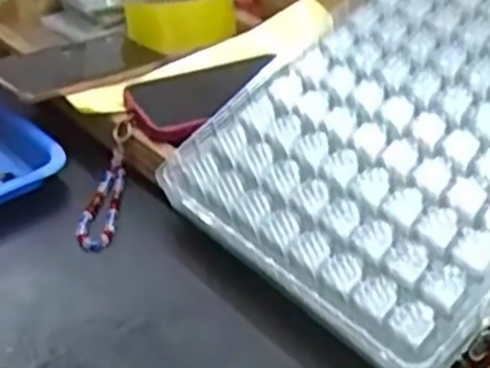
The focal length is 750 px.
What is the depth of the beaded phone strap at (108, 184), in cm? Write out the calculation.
Endpoints: (130, 118), (81, 248)
Real size ≈ 11.3 cm
Size in the image = √((130 − 81)² + (248 − 118)²) = 139 px
Depth = focal length × real size / size in the image = 750 × 11.3 / 139 = 61.0 cm
